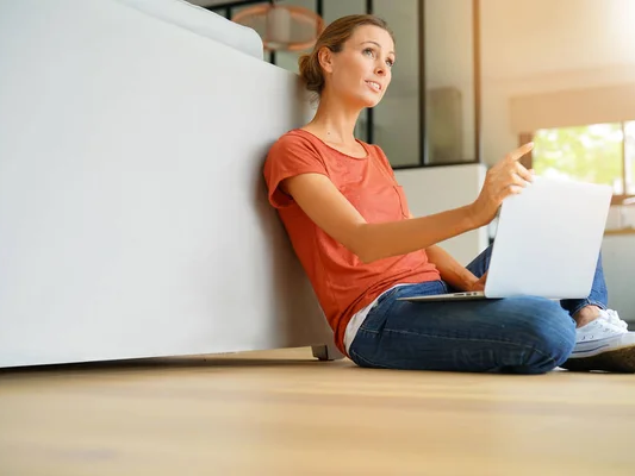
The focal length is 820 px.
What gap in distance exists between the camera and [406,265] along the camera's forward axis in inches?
72.8

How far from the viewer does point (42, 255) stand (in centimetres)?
144

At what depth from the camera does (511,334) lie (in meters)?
1.56

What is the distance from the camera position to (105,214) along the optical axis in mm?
1545

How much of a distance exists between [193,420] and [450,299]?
2.92 ft

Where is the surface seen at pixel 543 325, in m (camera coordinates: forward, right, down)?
(1.54, 0.42, 0.16)

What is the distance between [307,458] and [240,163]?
1.29 m

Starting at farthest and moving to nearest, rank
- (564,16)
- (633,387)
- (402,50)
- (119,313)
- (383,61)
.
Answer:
(564,16) > (402,50) > (383,61) > (119,313) > (633,387)

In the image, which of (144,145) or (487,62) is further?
(487,62)

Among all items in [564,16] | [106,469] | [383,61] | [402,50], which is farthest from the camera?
[564,16]

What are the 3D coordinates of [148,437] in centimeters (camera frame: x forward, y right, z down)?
(76, -16, 18)

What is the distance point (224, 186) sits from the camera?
5.98 ft

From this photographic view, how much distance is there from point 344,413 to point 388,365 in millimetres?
800

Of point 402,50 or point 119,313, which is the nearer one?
point 119,313

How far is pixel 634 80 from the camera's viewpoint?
20.4 feet

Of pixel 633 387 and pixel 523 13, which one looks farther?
pixel 523 13

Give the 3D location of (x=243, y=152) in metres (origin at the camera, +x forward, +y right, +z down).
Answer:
(1.89, -0.17, -0.19)

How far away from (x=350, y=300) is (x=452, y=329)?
0.27 meters

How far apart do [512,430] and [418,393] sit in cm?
41

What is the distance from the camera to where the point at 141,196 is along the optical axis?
5.31 feet

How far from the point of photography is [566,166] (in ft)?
22.0

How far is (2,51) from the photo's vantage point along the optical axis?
140 centimetres

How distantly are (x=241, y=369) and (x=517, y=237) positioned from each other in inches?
25.1
